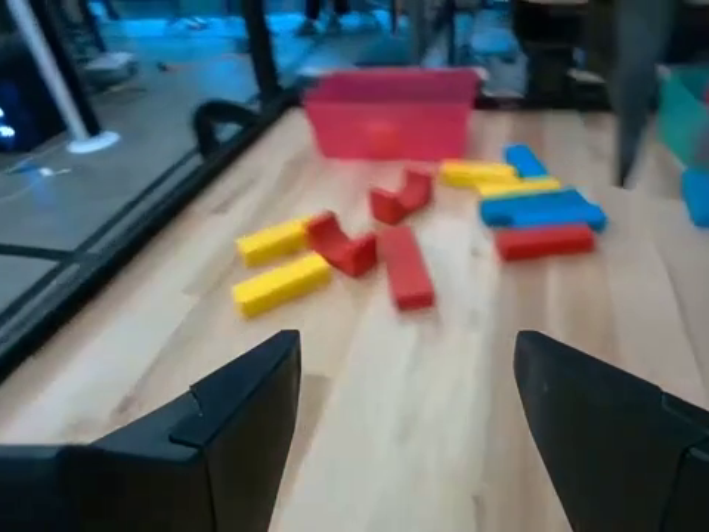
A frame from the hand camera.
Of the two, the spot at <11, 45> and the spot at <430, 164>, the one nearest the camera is the spot at <430, 164>.
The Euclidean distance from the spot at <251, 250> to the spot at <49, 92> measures three thousand three hundred fifty millimetres.
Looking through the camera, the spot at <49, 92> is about three thousand sixteen millimetres away.
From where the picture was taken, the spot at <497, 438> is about two hundred sixty-three millimetres away.
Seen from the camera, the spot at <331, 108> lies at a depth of five hundred twenty-nine millimetres.
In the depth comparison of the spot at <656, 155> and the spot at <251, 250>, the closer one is the spot at <251, 250>.
